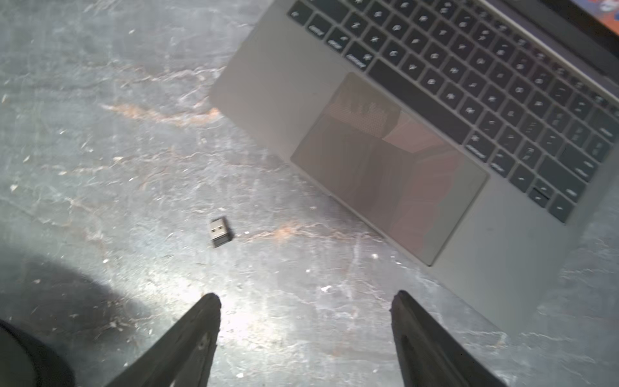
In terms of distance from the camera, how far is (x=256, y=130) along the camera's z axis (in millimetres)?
177

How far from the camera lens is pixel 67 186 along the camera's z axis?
18.2 centimetres

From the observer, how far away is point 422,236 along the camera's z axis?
0.182 m

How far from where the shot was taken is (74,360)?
17.5 centimetres

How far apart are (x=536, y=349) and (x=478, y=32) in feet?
0.834

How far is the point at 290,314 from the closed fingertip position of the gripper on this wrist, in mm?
96

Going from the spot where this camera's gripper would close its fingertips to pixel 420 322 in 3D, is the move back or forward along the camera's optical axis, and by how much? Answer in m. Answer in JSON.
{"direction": "back", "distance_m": 0.021}

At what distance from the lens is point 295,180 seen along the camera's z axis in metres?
0.182

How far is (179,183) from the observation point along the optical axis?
18.2 centimetres

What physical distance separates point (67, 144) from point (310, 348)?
0.259m

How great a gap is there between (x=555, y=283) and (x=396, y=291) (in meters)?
0.134

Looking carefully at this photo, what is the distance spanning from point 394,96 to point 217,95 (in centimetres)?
14.8

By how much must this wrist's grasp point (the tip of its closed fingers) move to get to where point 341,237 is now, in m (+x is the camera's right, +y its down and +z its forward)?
(0.030, -0.012, 0.086)

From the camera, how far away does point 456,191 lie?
18.4 cm

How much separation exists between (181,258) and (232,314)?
2.36 inches

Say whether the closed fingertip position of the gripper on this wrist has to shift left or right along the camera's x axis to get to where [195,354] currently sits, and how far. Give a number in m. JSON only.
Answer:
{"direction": "left", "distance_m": 0.040}

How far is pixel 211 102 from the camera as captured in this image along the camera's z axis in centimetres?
17.6

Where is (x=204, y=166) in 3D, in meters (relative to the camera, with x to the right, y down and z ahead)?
(-0.084, -0.017, 0.182)

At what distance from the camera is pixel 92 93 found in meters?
0.185

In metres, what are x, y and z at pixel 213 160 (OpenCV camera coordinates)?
(-0.076, -0.022, 0.183)

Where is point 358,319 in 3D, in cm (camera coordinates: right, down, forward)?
(4.4, 10.2, 17.9)
